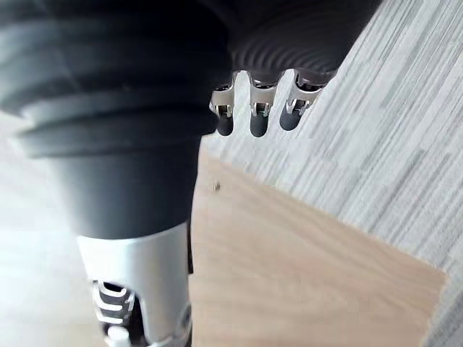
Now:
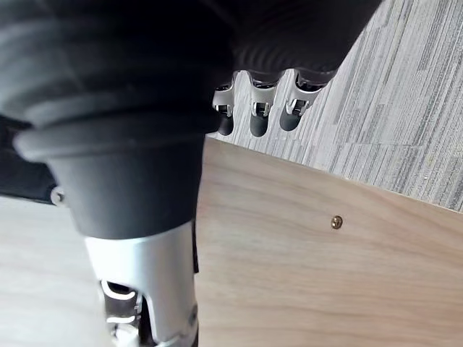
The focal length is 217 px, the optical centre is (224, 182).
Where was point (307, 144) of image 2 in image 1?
[285, 154]
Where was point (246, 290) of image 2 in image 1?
hidden
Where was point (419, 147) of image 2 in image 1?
[363, 172]
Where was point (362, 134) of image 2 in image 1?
[327, 152]
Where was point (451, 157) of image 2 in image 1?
[383, 185]
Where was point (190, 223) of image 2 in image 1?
on the gripper
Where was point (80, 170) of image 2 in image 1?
on the gripper
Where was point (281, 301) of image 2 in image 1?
hidden
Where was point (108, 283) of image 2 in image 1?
on the gripper
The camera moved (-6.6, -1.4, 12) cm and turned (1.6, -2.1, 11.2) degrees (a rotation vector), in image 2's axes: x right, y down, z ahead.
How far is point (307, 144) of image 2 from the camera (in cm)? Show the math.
Match in image 1: (285, 154)
Lens distortion: small
With the camera's turn undone = (285, 154) rotated by (-1.6, 2.1, -11.2) degrees = (287, 148)
Shift in x = 287 − 307 = -20 px
Pixels from centre = 287 − 224 = 63 px
Depth = (focal length × move right − pixels from centre × move ahead) ÷ shift = (217 × (-6.6) − 63 × 12) ÷ (-20) = (-1432.2 − 756) ÷ (-20) = -2188.2 ÷ (-20) = 109.4 cm
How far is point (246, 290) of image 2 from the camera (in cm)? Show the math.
Match in image 1: hidden, so can't triangulate
Estimated depth ≈ 16.1 cm
